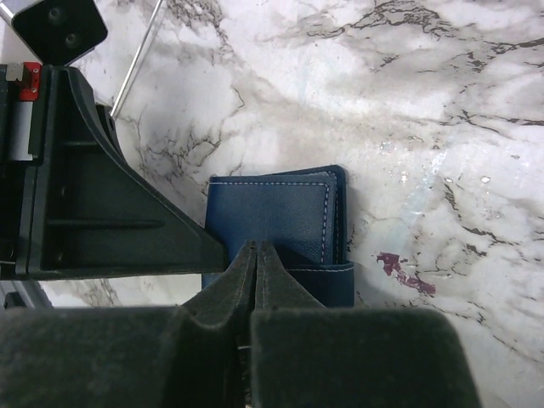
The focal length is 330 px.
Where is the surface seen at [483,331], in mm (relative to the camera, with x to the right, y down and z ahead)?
(74, 44, 117)

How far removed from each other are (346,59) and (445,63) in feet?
0.145

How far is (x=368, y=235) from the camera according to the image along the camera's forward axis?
14.4 cm

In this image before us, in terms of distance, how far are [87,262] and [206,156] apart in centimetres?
9.1

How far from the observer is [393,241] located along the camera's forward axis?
13.7cm

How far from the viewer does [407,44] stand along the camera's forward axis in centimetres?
13.8

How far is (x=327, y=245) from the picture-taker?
0.462 ft

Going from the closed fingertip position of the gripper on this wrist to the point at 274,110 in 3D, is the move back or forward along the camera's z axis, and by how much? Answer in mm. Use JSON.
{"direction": "forward", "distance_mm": 30}

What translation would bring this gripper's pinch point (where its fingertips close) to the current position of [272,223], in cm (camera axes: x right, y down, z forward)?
(0.5, -1.1, 0.4)

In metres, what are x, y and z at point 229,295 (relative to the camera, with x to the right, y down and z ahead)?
(-0.012, 0.023, 0.087)

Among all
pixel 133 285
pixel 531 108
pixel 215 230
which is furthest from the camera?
pixel 133 285

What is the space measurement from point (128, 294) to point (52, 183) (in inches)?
5.24

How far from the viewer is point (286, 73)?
0.176 metres

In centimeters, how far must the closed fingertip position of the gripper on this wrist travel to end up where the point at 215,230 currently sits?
3.5

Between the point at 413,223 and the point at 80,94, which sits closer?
the point at 413,223

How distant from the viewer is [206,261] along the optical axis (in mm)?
164

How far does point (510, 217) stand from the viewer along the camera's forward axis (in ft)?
0.374

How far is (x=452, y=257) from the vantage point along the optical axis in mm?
124

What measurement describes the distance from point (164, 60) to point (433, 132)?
20.0cm

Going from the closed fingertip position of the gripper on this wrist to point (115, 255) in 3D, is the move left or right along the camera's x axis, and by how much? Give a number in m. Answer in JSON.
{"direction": "left", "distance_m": 0.070}

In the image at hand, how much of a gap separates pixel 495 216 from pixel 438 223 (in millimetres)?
19

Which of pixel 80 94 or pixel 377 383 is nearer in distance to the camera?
pixel 377 383

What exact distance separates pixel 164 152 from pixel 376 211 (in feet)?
0.524

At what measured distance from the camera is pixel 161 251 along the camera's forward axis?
0.529 feet

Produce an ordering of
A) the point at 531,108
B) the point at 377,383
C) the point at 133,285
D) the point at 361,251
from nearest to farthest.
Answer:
the point at 377,383, the point at 531,108, the point at 361,251, the point at 133,285

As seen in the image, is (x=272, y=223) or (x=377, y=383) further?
(x=272, y=223)

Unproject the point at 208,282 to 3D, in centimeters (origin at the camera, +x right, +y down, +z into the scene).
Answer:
(-3.5, 4.0, 17.7)
